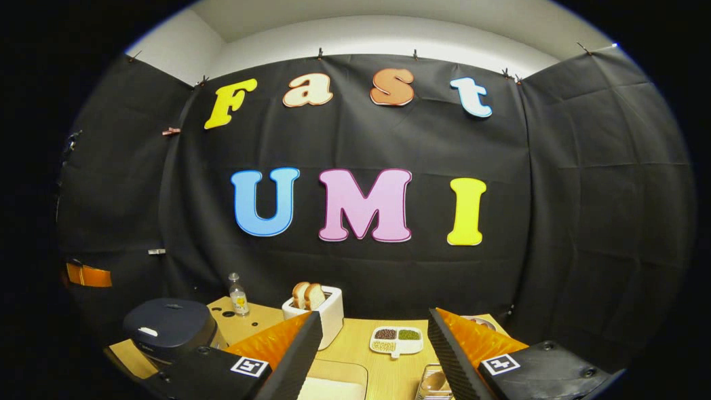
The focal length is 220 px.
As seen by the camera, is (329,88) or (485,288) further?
(329,88)

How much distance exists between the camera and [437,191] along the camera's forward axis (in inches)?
32.59

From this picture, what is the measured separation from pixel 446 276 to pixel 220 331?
82.8cm

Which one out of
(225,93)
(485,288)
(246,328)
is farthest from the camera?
(225,93)

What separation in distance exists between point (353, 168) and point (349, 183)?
0.233 feet

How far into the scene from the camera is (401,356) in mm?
440

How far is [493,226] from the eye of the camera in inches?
31.18

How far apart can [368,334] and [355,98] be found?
42.27 inches

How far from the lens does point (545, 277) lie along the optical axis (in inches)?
23.95

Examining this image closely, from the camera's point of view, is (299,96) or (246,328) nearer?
(246,328)

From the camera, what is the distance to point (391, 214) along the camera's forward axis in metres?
0.825

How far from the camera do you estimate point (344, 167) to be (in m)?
0.860

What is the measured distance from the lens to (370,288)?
791 mm

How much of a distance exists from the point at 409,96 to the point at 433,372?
1.153 metres

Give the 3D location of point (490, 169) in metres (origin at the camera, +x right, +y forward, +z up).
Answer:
(0.598, 0.832, 0.168)

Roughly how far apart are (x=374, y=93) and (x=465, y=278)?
1030 mm

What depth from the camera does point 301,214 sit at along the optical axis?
84.6 centimetres

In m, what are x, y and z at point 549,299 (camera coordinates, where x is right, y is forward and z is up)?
(0.812, 0.539, -0.462)

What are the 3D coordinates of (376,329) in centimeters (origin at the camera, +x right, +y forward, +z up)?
(6.1, 59.1, -47.9)

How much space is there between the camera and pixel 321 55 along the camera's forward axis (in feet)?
3.099

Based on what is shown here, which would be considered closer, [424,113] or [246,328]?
[246,328]

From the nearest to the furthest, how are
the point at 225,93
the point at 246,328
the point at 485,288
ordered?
1. the point at 246,328
2. the point at 485,288
3. the point at 225,93

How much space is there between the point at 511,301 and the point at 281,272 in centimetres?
108.3
